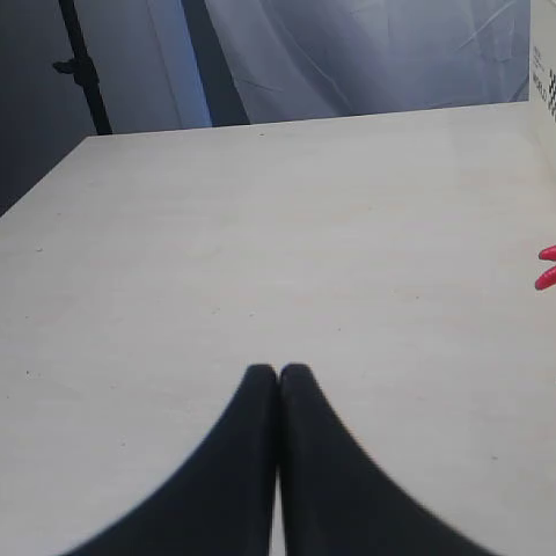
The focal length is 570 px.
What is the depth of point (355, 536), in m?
0.061
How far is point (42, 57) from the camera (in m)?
0.997
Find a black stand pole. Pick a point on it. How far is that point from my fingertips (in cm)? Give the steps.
Where the fingertips would meet: pixel (282, 403), depth ~ 12.0 cm
Black stand pole: pixel (81, 66), depth ~ 78.7 cm
Forward = object depth - fingertip depth = 78.7 - 12.0 = 66.7 cm
Right of the fingertips ~ -26.6 cm
Down from the fingertips ~ -28.5 cm
Straight-line distance = sqrt(forward**2 + right**2 + down**2) = sqrt(66.7**2 + (-26.6)**2 + (-28.5)**2) = 77.3 cm
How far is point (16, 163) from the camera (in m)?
1.174
